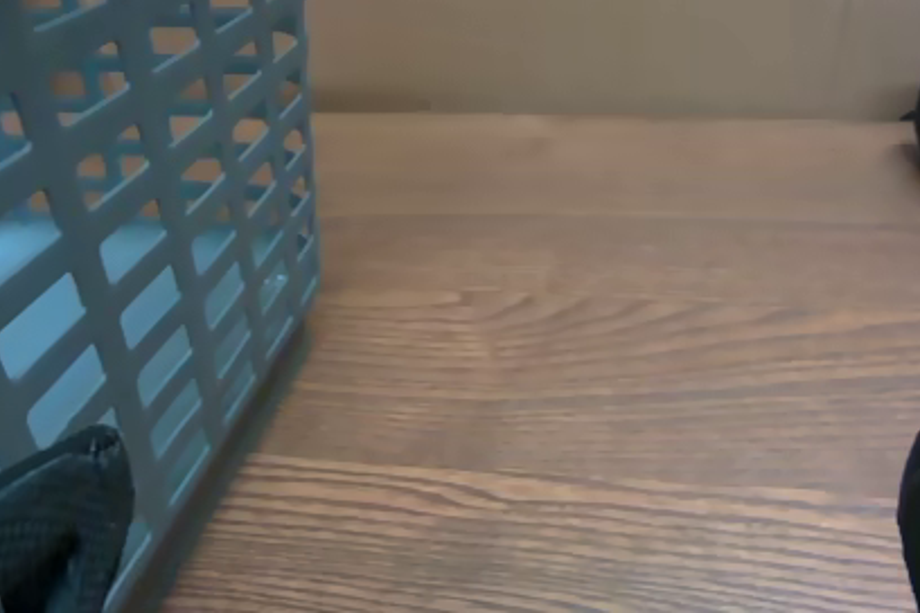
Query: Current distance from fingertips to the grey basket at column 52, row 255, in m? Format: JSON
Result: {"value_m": 0.128}
